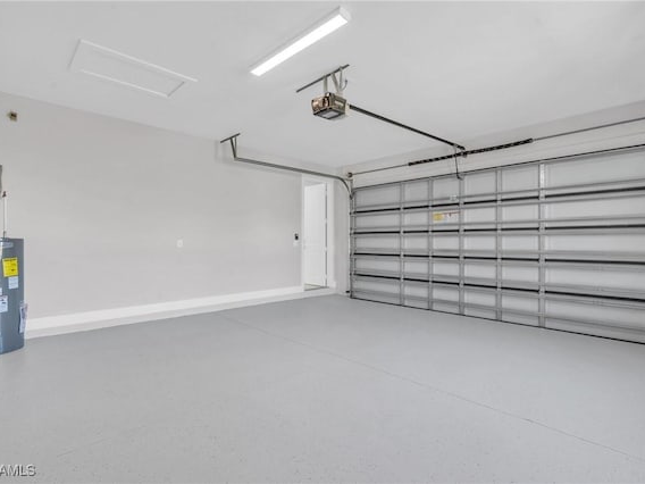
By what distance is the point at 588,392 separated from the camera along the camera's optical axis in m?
2.55

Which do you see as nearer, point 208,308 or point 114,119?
point 114,119

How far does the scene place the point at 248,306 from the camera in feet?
19.1

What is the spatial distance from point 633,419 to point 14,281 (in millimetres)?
5269

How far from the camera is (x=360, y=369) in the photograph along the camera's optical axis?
9.75ft

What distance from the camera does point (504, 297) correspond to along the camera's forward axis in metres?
4.95

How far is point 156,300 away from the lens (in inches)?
192

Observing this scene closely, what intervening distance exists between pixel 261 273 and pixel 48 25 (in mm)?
4397

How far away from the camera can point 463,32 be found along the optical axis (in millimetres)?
2651

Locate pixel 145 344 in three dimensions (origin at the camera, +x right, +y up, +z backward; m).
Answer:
(-1.91, -1.11, -3.63)

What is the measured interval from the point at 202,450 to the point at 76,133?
13.8ft

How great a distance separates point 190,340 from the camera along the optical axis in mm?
3813

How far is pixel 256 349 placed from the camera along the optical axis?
3.53 metres

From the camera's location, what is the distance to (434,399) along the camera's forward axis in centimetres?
242

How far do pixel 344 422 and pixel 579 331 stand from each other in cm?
383

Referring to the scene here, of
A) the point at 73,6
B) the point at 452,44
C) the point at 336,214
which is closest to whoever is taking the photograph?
the point at 73,6

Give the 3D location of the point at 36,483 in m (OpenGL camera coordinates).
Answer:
(-1.34, -1.13, -1.56)

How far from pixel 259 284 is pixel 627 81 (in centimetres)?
562

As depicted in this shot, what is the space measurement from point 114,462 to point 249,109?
375 centimetres

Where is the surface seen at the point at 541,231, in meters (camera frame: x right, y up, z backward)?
(2.94, 0.15, -4.56)

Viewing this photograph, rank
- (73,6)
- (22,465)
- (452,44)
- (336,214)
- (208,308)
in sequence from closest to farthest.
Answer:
(22,465) < (73,6) < (452,44) < (208,308) < (336,214)

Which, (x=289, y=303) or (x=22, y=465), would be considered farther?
(x=289, y=303)

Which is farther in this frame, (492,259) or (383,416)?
(492,259)
